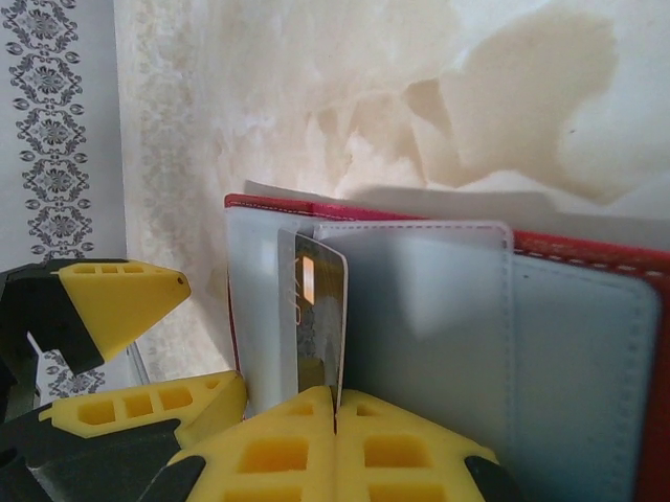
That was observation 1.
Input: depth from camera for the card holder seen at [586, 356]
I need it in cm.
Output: The camera is 5.7 cm from the card holder seen at [586, 356].
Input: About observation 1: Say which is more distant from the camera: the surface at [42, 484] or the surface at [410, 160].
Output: Probably the surface at [42, 484].
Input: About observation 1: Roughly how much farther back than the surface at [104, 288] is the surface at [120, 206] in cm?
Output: By about 34.9 cm.
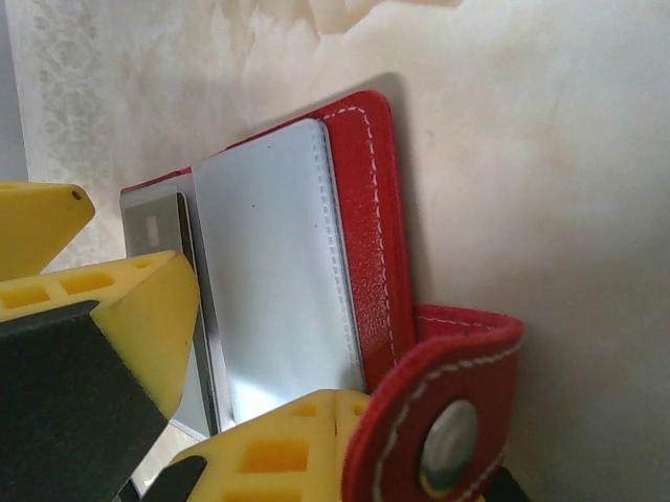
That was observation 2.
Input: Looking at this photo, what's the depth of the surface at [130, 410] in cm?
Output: The camera is 8.9 cm from the surface at [130, 410].
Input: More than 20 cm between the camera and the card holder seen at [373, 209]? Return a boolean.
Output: False
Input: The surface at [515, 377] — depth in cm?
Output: About 6.5 cm from the camera.
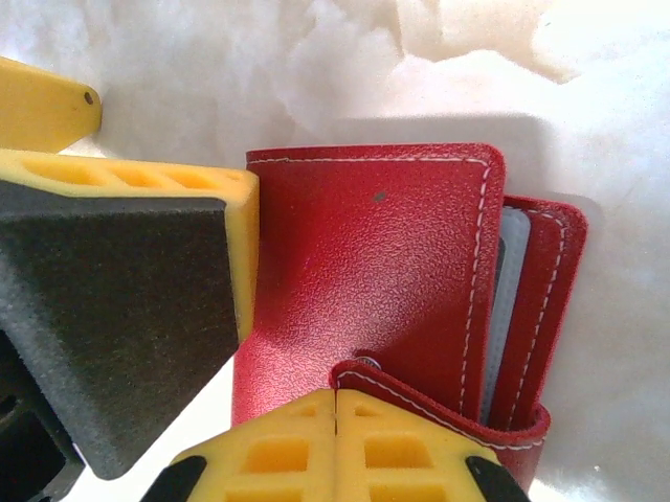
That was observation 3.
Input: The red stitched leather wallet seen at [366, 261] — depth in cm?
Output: About 8.8 cm.
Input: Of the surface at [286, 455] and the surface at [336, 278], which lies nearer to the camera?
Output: Pretty sure it's the surface at [286, 455].
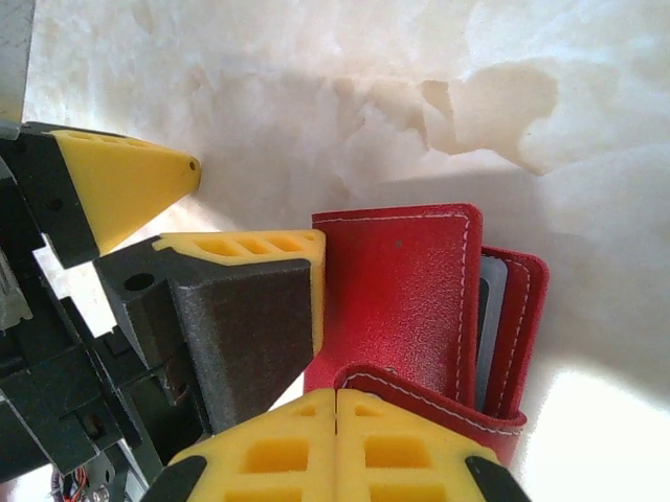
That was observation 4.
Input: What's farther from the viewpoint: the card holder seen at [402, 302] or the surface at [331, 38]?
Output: Probably the surface at [331, 38].
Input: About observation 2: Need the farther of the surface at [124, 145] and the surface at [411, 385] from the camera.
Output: That's the surface at [124, 145].
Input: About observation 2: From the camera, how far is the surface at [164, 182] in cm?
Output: 14.7 cm.
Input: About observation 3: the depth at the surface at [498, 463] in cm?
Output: About 6.1 cm from the camera.
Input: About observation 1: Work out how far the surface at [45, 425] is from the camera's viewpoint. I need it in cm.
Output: Its depth is about 11.7 cm.
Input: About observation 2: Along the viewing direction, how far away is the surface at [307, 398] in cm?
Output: Depth: 8.4 cm.
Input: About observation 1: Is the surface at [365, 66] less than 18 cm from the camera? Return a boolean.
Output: True
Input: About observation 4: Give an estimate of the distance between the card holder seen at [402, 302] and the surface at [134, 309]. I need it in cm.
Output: Close to 6.6 cm.
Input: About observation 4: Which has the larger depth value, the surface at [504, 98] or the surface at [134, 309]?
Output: The surface at [504, 98], by depth.
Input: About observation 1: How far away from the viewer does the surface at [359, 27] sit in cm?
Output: Roughly 9.8 cm from the viewpoint.
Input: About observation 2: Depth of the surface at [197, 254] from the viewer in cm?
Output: 13.7 cm, roughly.
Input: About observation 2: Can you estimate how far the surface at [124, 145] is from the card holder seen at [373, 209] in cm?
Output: ~16.8 cm
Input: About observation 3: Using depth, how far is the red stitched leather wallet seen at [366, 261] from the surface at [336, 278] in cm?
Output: About 0.9 cm apart.
